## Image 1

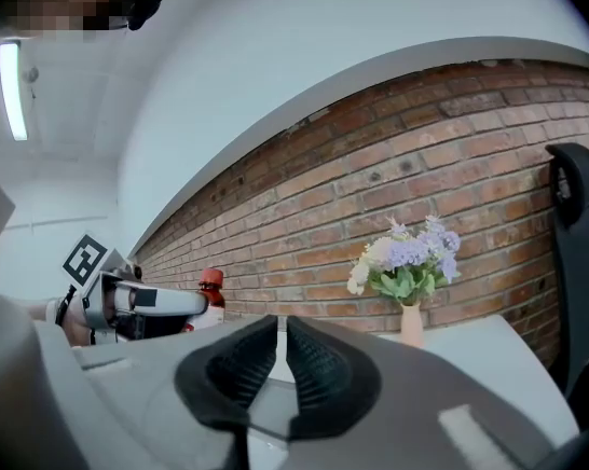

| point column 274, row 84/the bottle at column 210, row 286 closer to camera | bottle at column 210, row 286 |
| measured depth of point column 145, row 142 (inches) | 33.4 |
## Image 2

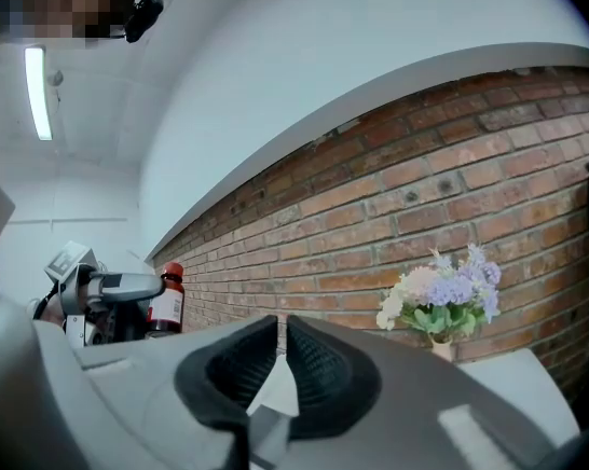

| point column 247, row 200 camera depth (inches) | 25.8 |
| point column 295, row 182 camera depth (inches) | 20.4 |
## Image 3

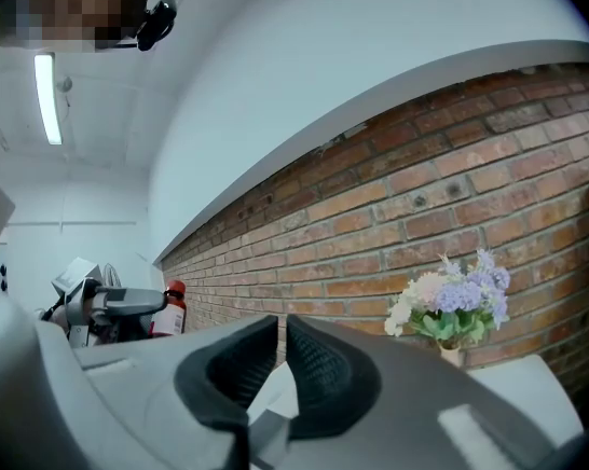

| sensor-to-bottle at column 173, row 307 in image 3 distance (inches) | 6.6 |
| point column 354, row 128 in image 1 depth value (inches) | 15.9 |
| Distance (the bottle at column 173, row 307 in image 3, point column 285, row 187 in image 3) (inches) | 19.6 |
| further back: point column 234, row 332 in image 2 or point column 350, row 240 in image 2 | point column 350, row 240 in image 2 |
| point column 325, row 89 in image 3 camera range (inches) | 11.9 |
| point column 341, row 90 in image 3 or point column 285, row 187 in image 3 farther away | point column 285, row 187 in image 3 |
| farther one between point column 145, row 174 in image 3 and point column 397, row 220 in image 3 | point column 145, row 174 in image 3 |
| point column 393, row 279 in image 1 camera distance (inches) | 13.4 |
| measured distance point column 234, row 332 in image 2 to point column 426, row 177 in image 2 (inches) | 18.1 |
